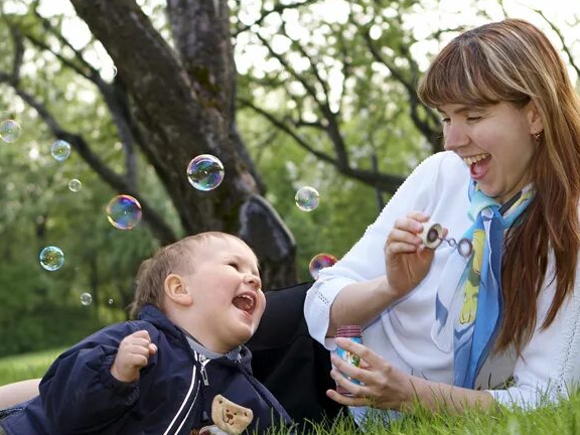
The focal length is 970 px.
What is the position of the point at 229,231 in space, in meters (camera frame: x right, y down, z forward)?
(-0.38, 0.09, 6.12)

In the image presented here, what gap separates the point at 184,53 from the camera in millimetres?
6460

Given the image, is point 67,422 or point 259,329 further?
point 259,329

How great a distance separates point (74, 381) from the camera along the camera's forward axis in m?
3.07

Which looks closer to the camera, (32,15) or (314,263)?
(314,263)

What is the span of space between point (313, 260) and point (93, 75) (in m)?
9.23

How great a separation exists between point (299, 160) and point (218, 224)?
14769mm

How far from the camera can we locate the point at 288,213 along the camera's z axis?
1367 inches

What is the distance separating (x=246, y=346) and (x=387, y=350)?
1.76ft

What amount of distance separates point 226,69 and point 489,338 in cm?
364

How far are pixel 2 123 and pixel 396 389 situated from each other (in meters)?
4.32

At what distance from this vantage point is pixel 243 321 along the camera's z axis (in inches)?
136

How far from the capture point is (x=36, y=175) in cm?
4007

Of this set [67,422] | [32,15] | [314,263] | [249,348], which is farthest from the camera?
[32,15]

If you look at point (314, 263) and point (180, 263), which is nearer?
point (180, 263)

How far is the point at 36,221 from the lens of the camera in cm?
4577

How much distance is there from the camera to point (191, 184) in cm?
588

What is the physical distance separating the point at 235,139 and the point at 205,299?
524cm

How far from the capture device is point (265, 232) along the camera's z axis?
241 inches

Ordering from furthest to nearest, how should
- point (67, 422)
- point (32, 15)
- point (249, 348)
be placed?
point (32, 15), point (249, 348), point (67, 422)

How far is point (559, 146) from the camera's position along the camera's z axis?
330 cm

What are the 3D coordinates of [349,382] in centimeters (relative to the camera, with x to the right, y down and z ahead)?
(20, 54, 322)

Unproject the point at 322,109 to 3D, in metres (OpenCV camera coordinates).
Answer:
(0.51, -1.72, 15.64)
